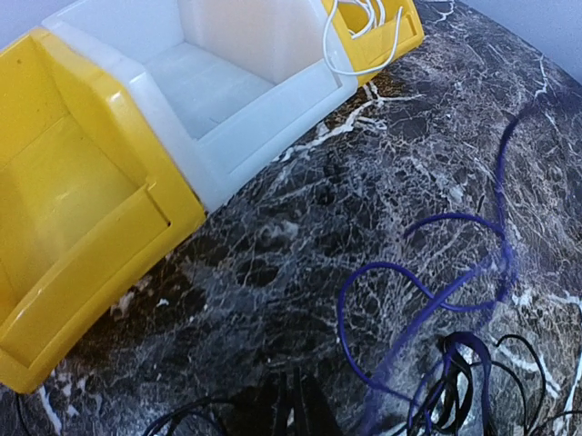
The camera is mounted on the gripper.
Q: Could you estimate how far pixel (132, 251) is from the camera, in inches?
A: Approx. 4.5 in
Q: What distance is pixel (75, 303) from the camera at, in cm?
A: Approx. 10.1 cm
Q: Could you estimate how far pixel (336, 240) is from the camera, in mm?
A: Approx. 158 mm
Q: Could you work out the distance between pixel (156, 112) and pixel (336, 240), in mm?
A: Approx. 104 mm
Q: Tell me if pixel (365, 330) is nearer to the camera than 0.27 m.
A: Yes
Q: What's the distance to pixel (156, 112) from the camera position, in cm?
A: Approx. 10.8 cm
